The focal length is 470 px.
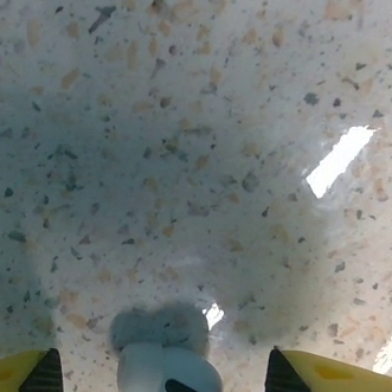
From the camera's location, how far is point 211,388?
8.9 cm

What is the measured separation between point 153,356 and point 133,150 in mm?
41

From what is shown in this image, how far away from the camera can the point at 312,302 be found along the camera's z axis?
9.9 cm

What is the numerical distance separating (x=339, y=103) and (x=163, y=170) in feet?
0.107

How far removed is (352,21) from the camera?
0.255ft

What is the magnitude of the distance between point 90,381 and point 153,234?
3.9 centimetres

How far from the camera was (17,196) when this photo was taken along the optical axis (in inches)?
3.21

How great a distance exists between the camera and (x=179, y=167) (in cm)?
8.3

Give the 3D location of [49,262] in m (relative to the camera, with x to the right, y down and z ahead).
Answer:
(-0.028, 0.013, 0.087)

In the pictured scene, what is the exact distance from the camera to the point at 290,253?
9.3 cm

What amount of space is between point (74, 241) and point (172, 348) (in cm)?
3.0

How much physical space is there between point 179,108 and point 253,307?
45 millimetres

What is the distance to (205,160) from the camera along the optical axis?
0.274ft

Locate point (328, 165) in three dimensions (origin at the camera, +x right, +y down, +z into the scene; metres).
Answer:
(0.024, -0.006, 0.087)

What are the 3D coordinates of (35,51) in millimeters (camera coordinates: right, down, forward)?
(-26, -23, 73)

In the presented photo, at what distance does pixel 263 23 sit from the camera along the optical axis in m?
0.076

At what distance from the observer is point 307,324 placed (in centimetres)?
10.1

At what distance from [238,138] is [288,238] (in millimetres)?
23
